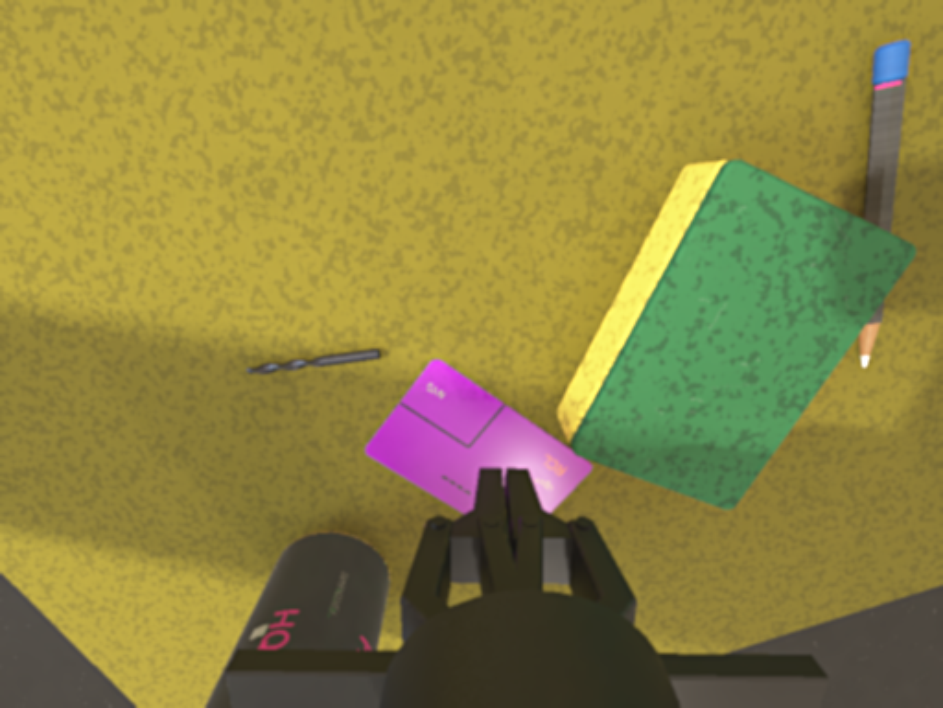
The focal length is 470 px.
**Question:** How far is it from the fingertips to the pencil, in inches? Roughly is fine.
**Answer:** The gap is 7 inches.

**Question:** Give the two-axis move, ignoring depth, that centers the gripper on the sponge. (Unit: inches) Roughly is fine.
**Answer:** Needs 3 inches to the right and 2 inches up to point at the sponge.

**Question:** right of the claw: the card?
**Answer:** No

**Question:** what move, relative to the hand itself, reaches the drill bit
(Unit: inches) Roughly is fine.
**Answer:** I'd say 3 inches to the left, 2 inches up and 1 inch forward.

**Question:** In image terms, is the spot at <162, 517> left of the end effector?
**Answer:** Yes

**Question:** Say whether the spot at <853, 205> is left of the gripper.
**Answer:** No

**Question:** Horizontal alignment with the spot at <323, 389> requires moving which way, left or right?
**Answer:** I'd say left.

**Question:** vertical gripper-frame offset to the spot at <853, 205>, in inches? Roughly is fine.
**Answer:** Estimate: 4 inches up.

